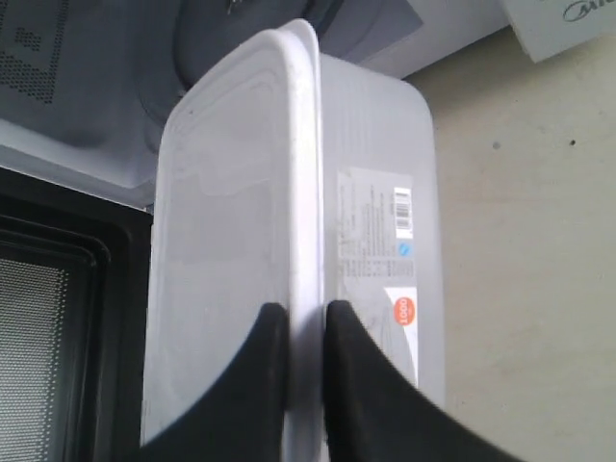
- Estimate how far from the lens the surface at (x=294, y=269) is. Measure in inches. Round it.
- About 4 in.
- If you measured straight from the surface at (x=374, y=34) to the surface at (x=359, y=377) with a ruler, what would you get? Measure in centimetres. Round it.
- ~26 cm
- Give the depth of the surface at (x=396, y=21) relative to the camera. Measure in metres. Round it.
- It's about 0.29 m away.
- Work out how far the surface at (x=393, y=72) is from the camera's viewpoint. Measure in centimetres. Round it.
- Looks like 30 cm.
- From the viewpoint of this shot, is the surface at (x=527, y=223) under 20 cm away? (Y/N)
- N.
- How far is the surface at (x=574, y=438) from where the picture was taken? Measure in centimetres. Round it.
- I'd say 22 cm.
